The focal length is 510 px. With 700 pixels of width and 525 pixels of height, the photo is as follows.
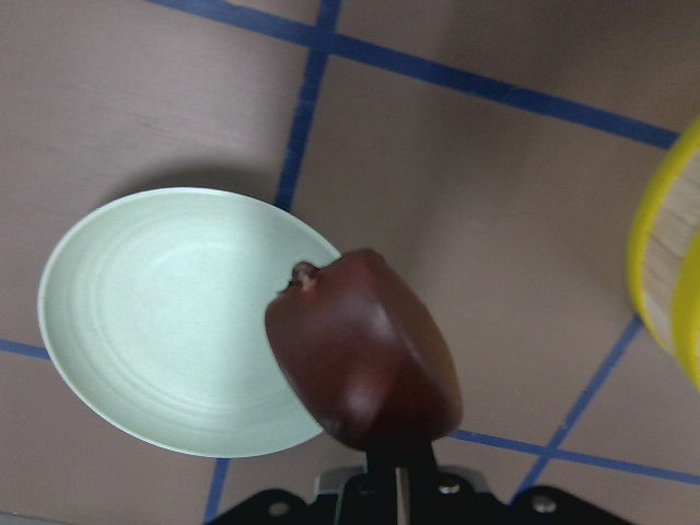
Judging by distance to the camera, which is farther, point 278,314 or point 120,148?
point 120,148

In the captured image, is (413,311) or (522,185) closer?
(413,311)

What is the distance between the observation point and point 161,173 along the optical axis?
0.28 m

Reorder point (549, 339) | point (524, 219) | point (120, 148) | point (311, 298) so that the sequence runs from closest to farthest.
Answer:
point (311, 298), point (120, 148), point (524, 219), point (549, 339)

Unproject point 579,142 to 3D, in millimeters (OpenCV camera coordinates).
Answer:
(121, -64, 273)

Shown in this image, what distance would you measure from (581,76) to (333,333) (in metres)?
0.21

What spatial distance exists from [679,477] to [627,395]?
111 mm

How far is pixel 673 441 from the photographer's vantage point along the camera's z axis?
38.4 cm

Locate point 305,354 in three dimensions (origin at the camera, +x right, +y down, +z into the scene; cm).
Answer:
(-1.3, 2.5, 13.3)

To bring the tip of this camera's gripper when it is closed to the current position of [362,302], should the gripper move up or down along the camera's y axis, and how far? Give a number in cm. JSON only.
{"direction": "up", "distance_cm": 4.8}

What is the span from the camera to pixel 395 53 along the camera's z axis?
0.826 feet

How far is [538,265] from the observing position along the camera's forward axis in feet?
1.02

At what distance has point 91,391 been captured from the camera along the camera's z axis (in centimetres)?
32.7

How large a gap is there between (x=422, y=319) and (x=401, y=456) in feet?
0.12

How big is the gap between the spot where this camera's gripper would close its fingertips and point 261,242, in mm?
167

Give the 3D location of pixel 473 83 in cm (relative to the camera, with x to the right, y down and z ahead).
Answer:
(6.0, -9.1, 25.8)

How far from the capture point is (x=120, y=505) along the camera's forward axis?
41.9 centimetres

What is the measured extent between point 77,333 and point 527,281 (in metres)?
0.28

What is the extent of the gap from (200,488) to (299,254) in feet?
0.77

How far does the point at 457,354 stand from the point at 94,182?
9.79 inches

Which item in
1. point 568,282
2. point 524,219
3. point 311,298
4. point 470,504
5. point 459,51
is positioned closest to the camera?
point 470,504

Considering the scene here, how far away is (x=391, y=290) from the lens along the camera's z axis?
13.6cm

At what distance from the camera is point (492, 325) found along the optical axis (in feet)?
1.09

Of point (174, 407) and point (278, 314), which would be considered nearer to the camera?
point (278, 314)

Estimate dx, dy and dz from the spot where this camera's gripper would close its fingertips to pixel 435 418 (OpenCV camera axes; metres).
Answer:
(0.010, -0.016, -0.024)

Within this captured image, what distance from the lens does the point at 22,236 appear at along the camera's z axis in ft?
0.99

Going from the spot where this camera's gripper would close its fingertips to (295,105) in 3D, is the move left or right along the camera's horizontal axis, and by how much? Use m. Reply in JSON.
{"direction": "left", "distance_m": 0.043}
